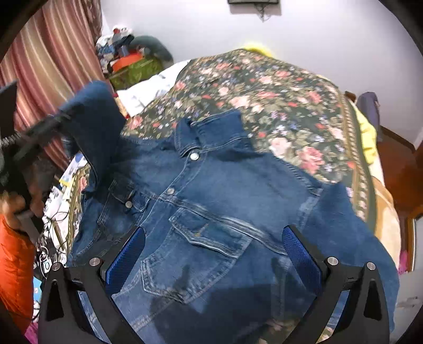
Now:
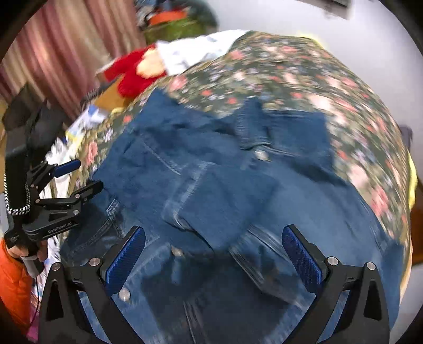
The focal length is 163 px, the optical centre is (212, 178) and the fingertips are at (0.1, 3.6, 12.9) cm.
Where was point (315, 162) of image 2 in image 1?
[229, 147]
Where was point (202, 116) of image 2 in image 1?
[153, 142]
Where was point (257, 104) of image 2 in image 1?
[187, 121]
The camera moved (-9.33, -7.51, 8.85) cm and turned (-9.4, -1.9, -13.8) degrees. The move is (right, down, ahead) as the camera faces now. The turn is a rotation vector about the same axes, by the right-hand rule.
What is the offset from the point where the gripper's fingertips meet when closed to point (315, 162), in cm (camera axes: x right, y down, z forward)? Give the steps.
Match in image 1: (229, 147)
Lens distortion: too large to triangulate
Depth ≈ 21.5 cm
Right of the camera ≈ 15.8 cm
Down from the camera ≈ -2.5 cm
From the fingertips = (right, down, depth) − fingertips = (15.8, -2.5, 21.5) − (0.1, 3.6, 12.9) = (15.7, -6.1, 8.6) cm
Would the fingertips close on that exact spot? no
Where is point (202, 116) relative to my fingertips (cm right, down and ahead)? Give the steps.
Match in image 1: (153, 142)
Lens distortion: too large to triangulate
Depth ≈ 31.6 cm
Right of the camera ≈ -2.1 cm
Down from the camera ≈ -12.6 cm
From the fingertips = (right, down, depth) − fingertips = (-2.1, -12.6, 31.6) − (0.1, 3.6, 12.9) = (-2.2, -16.2, 18.7) cm
Would the fingertips close on that exact spot? no
